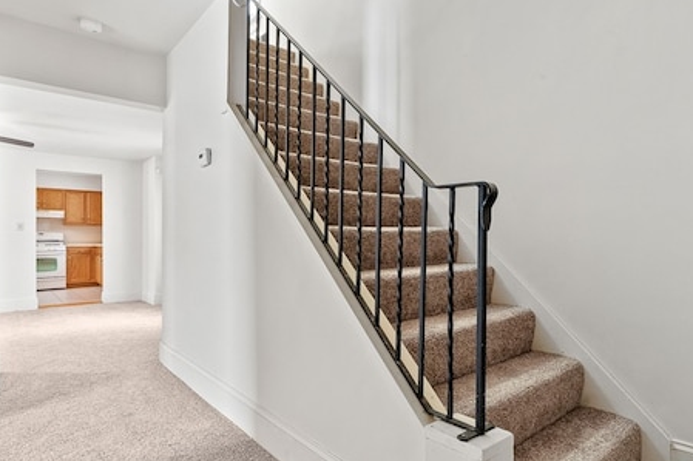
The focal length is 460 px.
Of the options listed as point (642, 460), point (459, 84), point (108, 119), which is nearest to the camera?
point (642, 460)

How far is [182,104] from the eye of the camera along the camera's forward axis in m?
3.17

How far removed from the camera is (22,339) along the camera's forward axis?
4207mm

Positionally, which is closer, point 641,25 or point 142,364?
point 641,25

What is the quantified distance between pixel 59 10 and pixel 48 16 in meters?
0.13

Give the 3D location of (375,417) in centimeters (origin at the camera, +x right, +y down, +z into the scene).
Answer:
(10, 60, 142)

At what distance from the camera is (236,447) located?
204 cm

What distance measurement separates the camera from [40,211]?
8.08 metres

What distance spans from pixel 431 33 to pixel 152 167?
5.23 metres

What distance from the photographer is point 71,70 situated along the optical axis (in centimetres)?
310

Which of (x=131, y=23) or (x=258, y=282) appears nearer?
(x=258, y=282)

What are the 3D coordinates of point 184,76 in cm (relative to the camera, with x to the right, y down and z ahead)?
(-106, -101, 316)

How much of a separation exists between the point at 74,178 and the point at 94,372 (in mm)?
6390

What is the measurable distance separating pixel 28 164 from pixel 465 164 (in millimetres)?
6154

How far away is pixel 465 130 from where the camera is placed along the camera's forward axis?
2.50m

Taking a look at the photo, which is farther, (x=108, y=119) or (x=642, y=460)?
(x=108, y=119)

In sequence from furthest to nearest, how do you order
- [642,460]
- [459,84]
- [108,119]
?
1. [108,119]
2. [459,84]
3. [642,460]

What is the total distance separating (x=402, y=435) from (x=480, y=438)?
0.28 meters

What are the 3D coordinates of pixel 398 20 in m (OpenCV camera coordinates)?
(0.34, -1.32, 2.98)

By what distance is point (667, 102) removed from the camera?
171 cm

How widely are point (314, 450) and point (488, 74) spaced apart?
1.98 metres

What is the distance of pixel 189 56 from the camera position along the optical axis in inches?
121

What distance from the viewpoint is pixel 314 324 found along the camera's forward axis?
172cm
